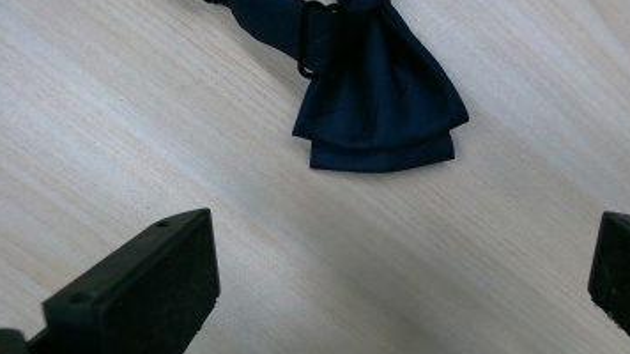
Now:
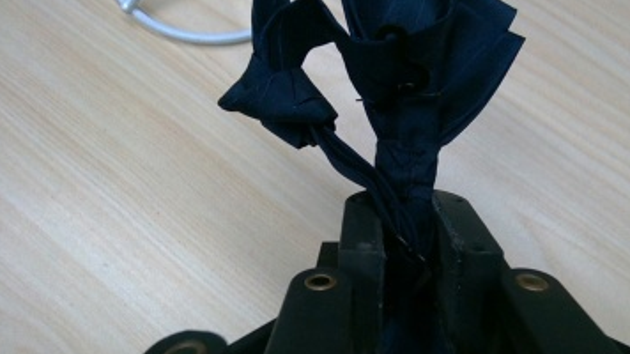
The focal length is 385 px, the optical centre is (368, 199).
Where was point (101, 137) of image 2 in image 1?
out of view
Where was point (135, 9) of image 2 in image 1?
out of view
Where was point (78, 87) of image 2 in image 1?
out of view
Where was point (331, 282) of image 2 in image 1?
on the gripper
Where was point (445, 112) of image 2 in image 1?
moved
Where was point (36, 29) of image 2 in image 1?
out of view
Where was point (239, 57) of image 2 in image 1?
out of view
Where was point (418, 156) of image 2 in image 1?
moved
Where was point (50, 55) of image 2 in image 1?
out of view
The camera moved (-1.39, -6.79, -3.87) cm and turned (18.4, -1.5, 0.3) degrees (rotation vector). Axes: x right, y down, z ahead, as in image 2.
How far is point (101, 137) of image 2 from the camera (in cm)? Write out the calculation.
Match in image 1: out of view, so can't triangulate
Estimated depth: about 19.9 cm
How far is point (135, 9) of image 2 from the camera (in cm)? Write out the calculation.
Match in image 1: out of view, so can't triangulate
Estimated depth: about 20.9 cm
